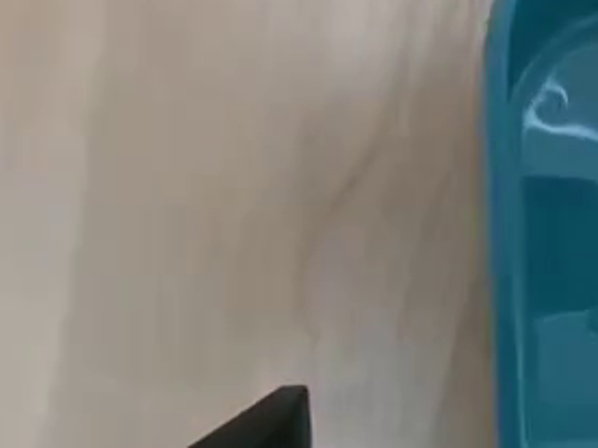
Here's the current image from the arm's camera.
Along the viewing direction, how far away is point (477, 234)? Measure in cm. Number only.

16.2

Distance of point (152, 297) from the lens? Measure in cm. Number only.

16.9

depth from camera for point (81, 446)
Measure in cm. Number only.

17.5

